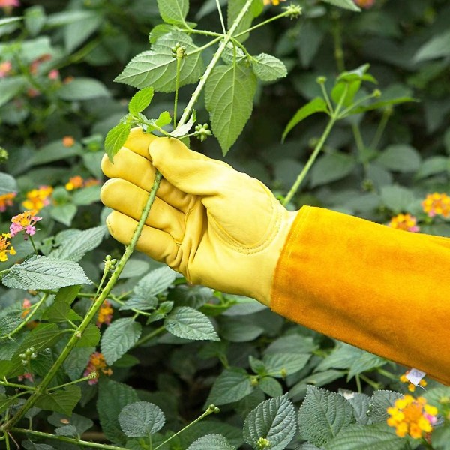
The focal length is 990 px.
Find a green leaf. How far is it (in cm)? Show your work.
Location: (229, 101)
Edges: (223, 155), (234, 65)
Span in pixels = sqrt((234 - 223)^2 + (155 - 65)^2) = 91 px
Real span: about 8.9 cm
Depth = focal length * real span / span in pixels = 990 * 8.9 / 91 = 96.8 cm
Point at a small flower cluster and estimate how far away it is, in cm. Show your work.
Location: (412, 416)
Edges: (388, 413), (436, 418)
Span in pixels = sqrt((436 - 388)^2 + (418 - 413)^2) = 48 px
Real span: about 3.8 cm
Depth = focal length * real span / span in pixels = 990 * 3.8 / 48 = 78.4 cm
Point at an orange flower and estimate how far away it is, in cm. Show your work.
Location: (97, 367)
Edges: (92, 384), (100, 352)
Span in pixels = sqrt((100 - 92)^2 + (384 - 352)^2) = 33 px
Real span: about 3.3 cm
Depth = focal length * real span / span in pixels = 990 * 3.3 / 33 = 99.0 cm
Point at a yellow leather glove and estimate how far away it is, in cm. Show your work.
Location: (197, 215)
Edges: (104, 157), (275, 265)
Span in pixels = sqrt((275 - 104)^2 + (265 - 157)^2) = 202 px
Real span: about 18.5 cm
Depth = focal length * real span / span in pixels = 990 * 18.5 / 202 = 90.7 cm
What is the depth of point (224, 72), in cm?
95.6
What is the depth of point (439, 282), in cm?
85.0
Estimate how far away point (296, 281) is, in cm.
87.3
